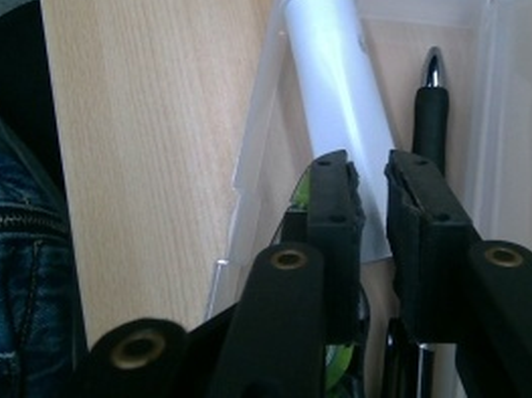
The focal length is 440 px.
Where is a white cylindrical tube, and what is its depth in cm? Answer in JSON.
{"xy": [344, 110], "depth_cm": 12.5}
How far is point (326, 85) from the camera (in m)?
0.140
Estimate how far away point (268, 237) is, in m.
0.149
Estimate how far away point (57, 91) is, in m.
0.166
